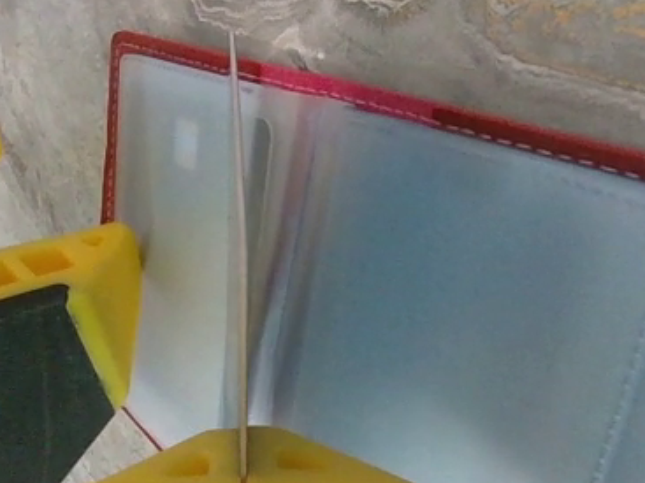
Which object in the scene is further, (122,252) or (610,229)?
(122,252)

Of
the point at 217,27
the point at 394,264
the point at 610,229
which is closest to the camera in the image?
the point at 610,229

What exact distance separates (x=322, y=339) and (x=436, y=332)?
26mm

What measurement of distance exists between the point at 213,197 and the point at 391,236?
0.05 metres

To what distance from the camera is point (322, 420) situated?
136mm

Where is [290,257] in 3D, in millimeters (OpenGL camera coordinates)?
(-7, -3, -137)

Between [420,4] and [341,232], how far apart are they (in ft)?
0.14

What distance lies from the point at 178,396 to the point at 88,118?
8.8cm

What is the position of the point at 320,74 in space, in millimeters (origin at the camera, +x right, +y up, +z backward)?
(-1, 32, -130)

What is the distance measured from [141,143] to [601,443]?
122 mm

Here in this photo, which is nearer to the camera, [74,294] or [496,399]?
[496,399]

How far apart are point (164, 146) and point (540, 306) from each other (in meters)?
0.10

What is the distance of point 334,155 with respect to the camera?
0.417 ft

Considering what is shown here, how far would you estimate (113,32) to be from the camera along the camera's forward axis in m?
0.18

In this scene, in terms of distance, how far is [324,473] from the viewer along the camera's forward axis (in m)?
0.08

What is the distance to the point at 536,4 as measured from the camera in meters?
0.10

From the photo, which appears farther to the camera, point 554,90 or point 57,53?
point 57,53

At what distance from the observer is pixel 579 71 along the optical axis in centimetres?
9.7

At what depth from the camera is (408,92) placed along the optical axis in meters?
0.12

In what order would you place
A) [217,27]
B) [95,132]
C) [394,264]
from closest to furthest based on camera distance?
[394,264], [217,27], [95,132]

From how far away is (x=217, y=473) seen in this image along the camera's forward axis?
79mm

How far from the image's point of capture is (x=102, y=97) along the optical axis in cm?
19.2

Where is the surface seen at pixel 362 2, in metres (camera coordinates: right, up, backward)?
(0.007, 0.043, -0.121)
